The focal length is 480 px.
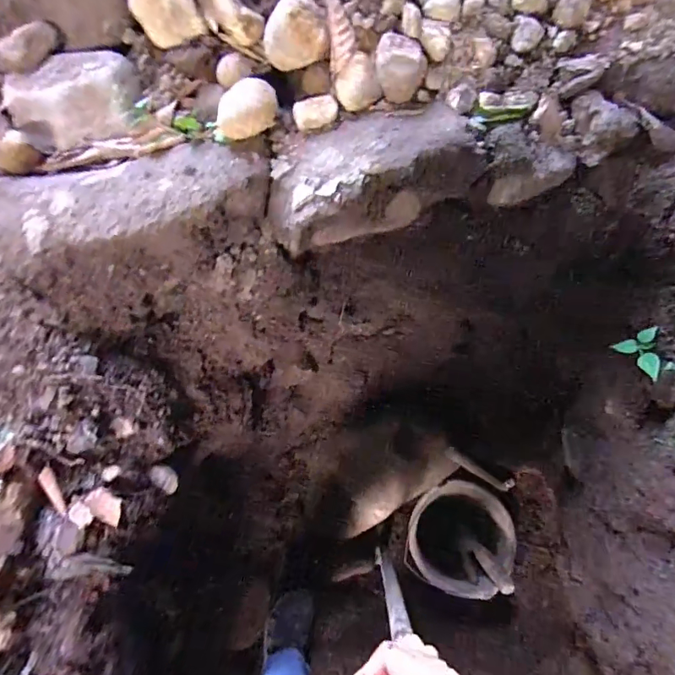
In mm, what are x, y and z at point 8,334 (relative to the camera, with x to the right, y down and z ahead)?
(-386, -4, 565)

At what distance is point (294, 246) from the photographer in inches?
23.36

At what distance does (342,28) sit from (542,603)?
45.71 inches

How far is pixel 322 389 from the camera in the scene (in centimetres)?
102.2

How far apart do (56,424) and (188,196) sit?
325 mm

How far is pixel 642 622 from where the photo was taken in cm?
72.0

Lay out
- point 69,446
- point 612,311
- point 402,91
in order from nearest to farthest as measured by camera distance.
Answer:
point 402,91 → point 69,446 → point 612,311

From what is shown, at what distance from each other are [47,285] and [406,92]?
483 mm

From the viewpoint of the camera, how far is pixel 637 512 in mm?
718

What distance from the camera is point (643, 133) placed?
0.583m

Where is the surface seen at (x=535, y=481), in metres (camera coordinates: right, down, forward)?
(0.454, 0.332, 1.086)

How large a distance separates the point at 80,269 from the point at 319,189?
29.9cm

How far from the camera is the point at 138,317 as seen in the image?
63.6cm

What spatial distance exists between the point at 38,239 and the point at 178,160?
187mm

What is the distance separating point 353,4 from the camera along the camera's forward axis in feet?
1.898

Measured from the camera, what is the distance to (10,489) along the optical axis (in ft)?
1.849

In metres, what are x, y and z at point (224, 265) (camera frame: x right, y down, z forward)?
(-0.147, -0.093, 0.619)

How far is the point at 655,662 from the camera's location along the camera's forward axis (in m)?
0.700

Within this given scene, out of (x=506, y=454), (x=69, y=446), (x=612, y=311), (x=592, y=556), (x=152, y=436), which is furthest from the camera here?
(x=506, y=454)

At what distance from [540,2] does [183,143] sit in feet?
1.541

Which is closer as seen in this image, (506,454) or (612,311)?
(612,311)

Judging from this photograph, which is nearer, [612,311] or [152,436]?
[152,436]

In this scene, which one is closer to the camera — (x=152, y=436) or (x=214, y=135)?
(x=214, y=135)
